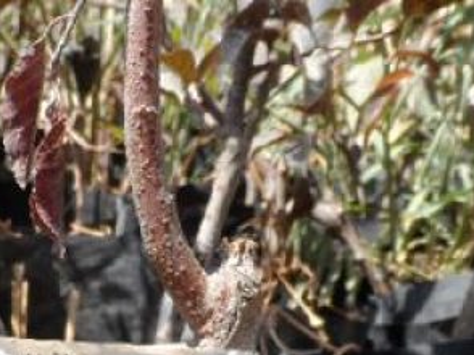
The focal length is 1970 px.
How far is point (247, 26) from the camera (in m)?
0.625
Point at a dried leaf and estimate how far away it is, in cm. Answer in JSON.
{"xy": [50, 183], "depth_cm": 52.5}
